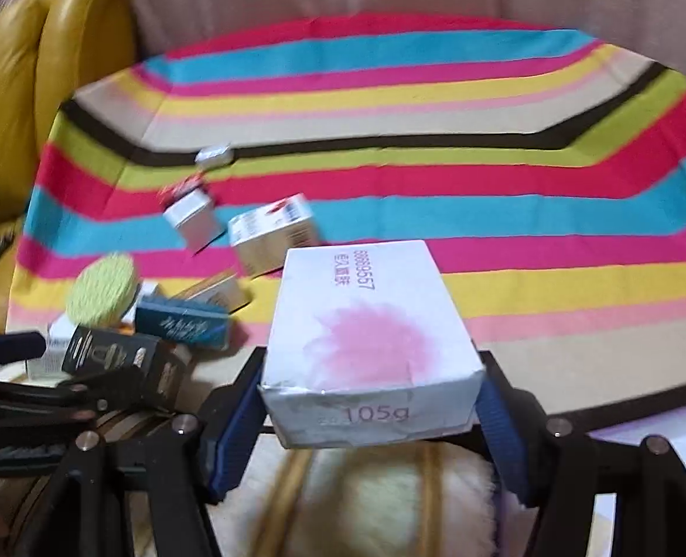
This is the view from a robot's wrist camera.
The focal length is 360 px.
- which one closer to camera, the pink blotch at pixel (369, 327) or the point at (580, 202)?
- The pink blotch at pixel (369, 327).
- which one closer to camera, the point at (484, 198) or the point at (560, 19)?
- The point at (484, 198).
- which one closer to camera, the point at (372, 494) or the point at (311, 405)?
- The point at (311, 405).
